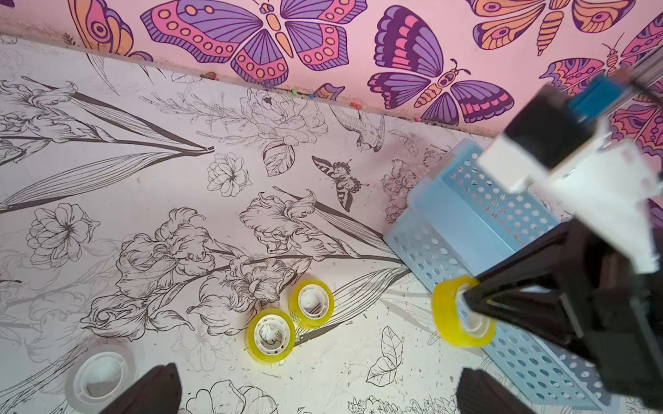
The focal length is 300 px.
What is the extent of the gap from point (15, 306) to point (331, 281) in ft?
0.96

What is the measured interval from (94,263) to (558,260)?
1.209ft

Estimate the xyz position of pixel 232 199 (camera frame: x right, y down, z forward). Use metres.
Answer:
(-0.124, -0.009, 0.367)

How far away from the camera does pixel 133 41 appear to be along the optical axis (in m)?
0.43

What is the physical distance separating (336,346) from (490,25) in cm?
51.9

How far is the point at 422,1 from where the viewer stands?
1.498 ft

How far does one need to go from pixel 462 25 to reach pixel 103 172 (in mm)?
547

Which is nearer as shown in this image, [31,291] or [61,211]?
[31,291]

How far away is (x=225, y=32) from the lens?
1.459 ft

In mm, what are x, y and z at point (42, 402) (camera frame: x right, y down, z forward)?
(-223, 142, 218)

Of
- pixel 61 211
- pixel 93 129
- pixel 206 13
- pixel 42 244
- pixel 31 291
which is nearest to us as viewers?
pixel 31 291

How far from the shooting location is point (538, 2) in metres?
0.49

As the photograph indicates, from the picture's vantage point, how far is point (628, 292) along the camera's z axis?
0.14 metres

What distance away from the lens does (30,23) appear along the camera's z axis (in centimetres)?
39.3

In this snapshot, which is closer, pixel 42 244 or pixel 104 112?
pixel 42 244

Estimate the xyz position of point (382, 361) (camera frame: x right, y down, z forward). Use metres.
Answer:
(0.055, 0.162, 0.331)

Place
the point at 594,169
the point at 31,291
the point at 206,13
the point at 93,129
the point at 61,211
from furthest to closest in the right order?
1. the point at 206,13
2. the point at 93,129
3. the point at 61,211
4. the point at 31,291
5. the point at 594,169

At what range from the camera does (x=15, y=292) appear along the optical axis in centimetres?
24.5

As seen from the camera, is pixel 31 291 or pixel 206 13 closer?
pixel 31 291

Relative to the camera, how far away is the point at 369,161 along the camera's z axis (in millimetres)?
492

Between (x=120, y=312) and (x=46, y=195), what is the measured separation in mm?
142

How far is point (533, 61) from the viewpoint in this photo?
22.39 inches

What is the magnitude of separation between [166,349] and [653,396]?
0.32 metres
